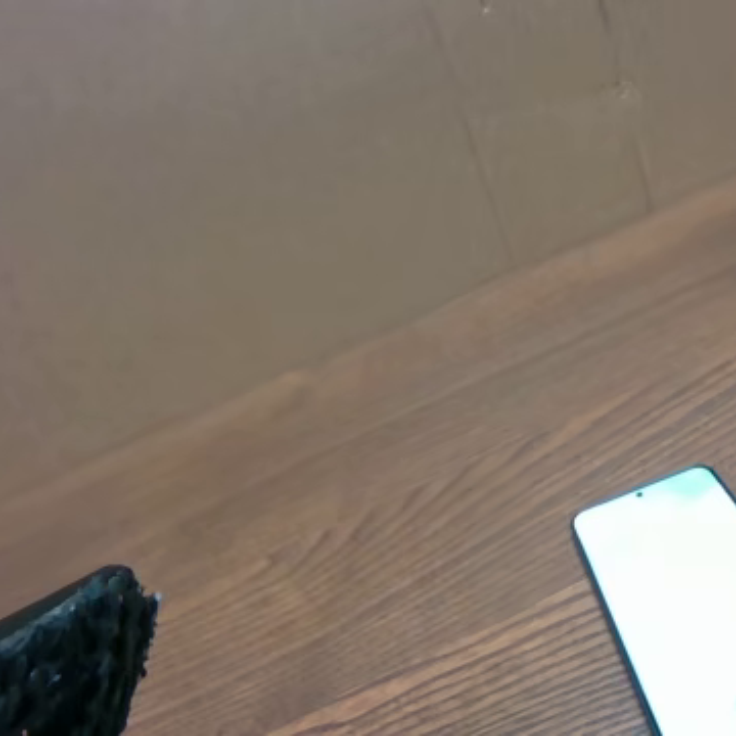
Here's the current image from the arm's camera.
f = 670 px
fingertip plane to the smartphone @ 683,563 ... 0.156 meters.
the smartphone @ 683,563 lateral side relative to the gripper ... Right.
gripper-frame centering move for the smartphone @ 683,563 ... Right: 0.096 meters, then down: 0.135 meters.
